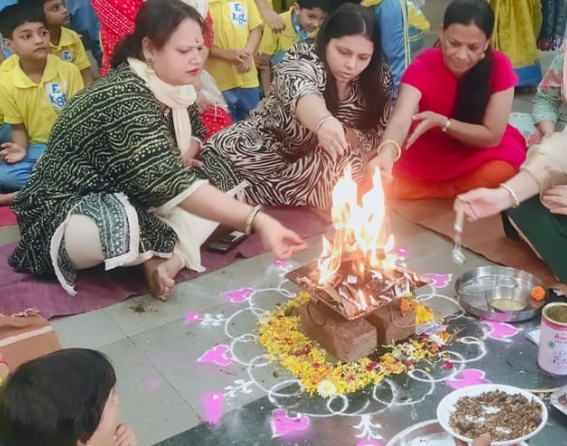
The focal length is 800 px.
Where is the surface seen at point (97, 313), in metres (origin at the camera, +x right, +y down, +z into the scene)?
(-0.74, 0.36, 3.27)

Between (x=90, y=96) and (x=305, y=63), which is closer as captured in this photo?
(x=90, y=96)

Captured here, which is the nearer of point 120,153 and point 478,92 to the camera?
point 120,153

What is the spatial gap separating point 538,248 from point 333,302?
3.61ft

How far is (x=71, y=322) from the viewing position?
3.22m

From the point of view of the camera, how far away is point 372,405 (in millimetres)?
2596

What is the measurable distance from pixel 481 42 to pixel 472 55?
0.07 m

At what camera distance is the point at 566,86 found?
3831 millimetres

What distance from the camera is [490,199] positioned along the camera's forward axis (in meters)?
2.94

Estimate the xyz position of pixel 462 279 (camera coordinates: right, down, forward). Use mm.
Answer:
(714, 224, 3186)

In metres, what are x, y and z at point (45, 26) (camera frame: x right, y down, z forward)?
(-1.31, -1.08, 4.42)

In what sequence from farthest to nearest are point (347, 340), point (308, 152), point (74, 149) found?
point (308, 152) > point (74, 149) > point (347, 340)

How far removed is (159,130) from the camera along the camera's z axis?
3.03 m

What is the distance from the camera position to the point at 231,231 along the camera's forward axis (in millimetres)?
3780

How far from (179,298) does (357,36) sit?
1.36 meters

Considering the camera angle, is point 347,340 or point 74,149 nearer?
point 347,340

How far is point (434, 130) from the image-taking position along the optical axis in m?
3.92

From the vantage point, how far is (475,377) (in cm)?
269

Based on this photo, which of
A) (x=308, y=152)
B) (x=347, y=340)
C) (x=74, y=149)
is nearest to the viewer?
(x=347, y=340)

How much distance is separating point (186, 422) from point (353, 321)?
2.08 feet

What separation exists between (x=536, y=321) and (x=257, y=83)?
271 cm

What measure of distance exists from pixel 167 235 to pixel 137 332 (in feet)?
1.51

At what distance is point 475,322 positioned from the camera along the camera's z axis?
300 centimetres
